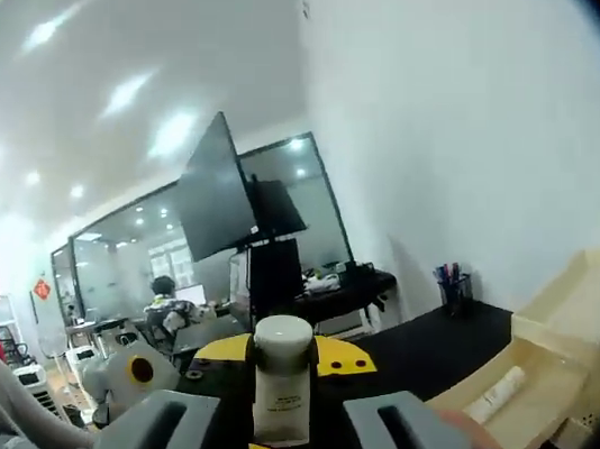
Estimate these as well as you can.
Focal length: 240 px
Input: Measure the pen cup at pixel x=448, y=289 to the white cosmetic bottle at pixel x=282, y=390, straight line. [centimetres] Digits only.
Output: 58.3
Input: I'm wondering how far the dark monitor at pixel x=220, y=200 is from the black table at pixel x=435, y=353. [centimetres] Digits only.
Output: 67.7
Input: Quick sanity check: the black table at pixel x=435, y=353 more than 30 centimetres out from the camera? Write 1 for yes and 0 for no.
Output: 1
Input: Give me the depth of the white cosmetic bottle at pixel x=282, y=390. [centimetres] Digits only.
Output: 9.7
